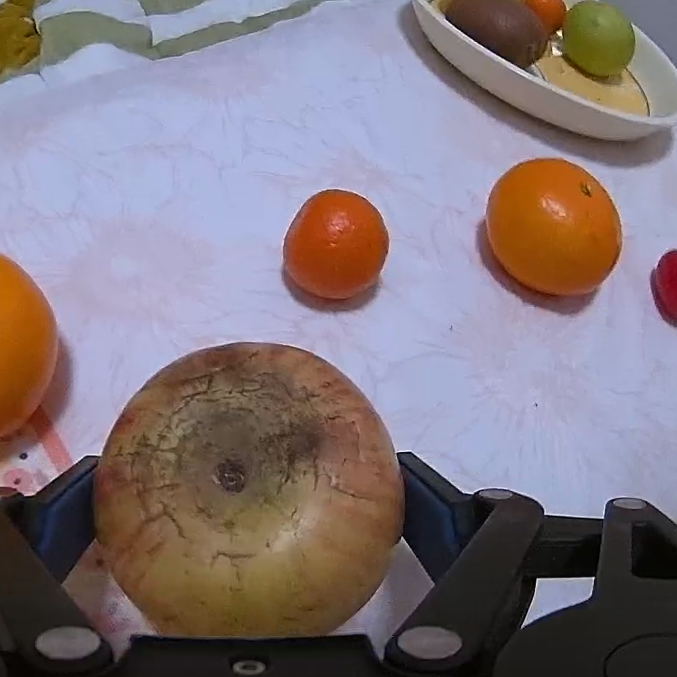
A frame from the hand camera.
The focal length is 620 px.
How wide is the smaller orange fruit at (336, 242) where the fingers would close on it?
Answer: around 34 millimetres
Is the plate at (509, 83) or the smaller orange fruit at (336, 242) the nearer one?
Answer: the smaller orange fruit
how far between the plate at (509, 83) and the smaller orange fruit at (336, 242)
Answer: around 167 millimetres
